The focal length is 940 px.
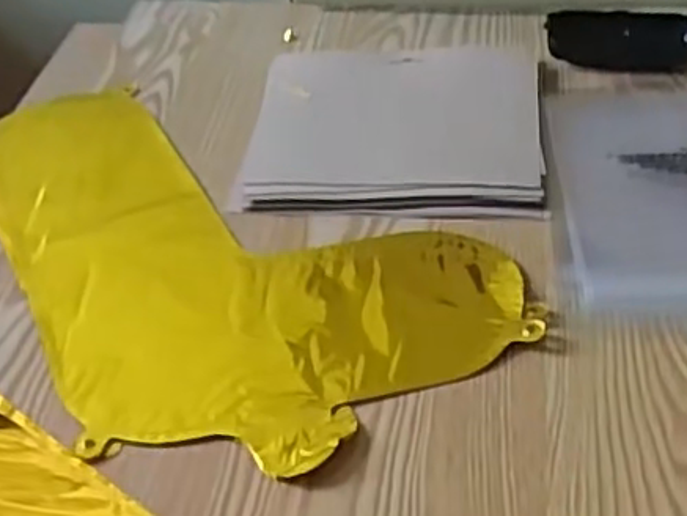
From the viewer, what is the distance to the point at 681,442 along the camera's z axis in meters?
0.448

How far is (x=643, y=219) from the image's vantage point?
1.907 ft

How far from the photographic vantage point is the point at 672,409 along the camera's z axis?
0.464m

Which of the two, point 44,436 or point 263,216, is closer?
point 44,436

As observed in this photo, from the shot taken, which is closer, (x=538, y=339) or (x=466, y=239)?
(x=538, y=339)

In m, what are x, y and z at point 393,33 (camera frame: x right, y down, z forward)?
(0.043, -0.190, 0.801)

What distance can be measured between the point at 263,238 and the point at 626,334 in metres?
0.231

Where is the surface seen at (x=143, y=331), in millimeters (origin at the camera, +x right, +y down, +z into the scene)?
(-114, 42, 543)

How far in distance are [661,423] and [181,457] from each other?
0.237 m

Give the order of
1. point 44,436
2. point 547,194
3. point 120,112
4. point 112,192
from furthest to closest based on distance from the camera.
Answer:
point 120,112 → point 112,192 → point 547,194 → point 44,436

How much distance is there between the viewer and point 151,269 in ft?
1.927

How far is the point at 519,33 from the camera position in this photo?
2.569ft

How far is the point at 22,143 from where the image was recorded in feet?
2.322

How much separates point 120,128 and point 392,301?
0.289 metres

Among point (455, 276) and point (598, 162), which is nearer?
point (455, 276)

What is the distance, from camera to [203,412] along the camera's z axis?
0.490 metres

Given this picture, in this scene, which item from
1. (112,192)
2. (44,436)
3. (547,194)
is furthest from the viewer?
(112,192)

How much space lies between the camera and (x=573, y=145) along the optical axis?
0.641 metres

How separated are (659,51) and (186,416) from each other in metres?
0.470

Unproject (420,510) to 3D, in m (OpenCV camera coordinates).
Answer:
(0.035, 0.116, 0.433)

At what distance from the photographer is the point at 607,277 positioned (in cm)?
54.3

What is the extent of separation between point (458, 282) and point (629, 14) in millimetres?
343

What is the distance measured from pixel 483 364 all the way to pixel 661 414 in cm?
9.3
